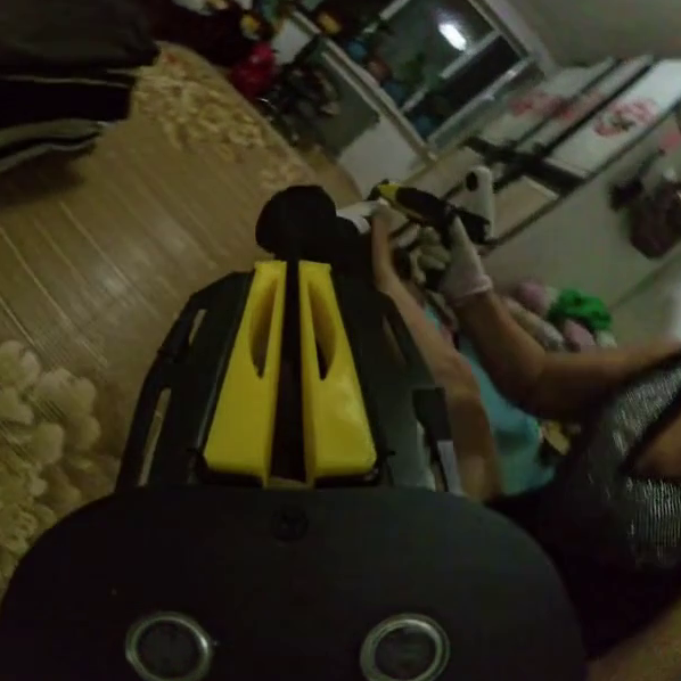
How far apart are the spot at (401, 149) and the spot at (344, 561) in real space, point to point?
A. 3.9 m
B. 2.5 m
A. 3.9 m
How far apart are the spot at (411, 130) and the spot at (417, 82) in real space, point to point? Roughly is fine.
0.6 m.
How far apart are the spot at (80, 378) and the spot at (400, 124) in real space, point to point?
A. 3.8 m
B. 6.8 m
A. 3.8 m
